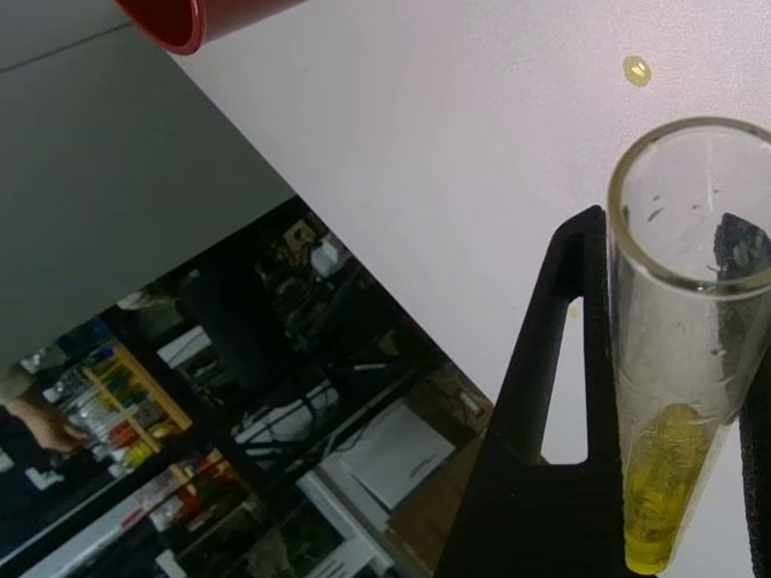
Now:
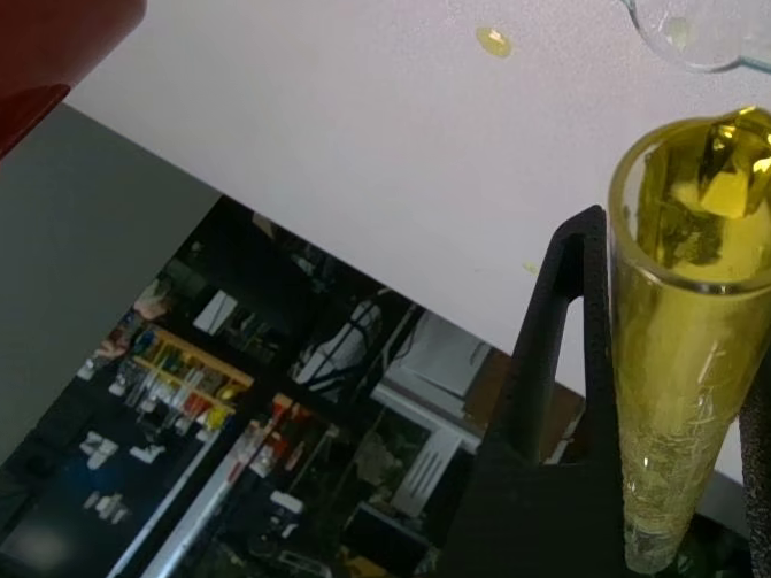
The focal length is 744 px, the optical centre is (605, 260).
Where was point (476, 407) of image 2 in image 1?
[402, 523]
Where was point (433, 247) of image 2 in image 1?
[480, 276]
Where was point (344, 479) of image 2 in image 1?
[230, 571]
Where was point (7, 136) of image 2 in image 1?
[220, 23]
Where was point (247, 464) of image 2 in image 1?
[148, 513]
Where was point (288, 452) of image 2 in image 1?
[197, 512]
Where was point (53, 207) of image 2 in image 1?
[114, 171]
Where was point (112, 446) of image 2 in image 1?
[7, 462]
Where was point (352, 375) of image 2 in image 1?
[290, 451]
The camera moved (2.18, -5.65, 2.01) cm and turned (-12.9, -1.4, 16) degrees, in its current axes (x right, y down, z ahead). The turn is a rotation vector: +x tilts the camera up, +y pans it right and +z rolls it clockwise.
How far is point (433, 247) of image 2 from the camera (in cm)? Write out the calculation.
Same point in image 1: (480, 276)
Lens distortion: small
With the camera's turn undone = (480, 276) rotated by (12.9, 1.4, -16) degrees = (483, 141)
Shift in y = 141 − 247 = -106 px
Pixels from centre = 141 − 260 = -119 px
Depth = (focal length × move down − pixels from centre × move ahead) ÷ shift = (744 × (-5.65) − (-119) × 2.01) ÷ (-106) = (-4203.6 − (-239.19)) ÷ (-106) = -3964.41 ÷ (-106) = 37.4 cm
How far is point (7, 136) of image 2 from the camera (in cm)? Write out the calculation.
Same point in image 1: (220, 23)
Lens distortion: too large to triangulate
Depth ≈ 20.0 cm
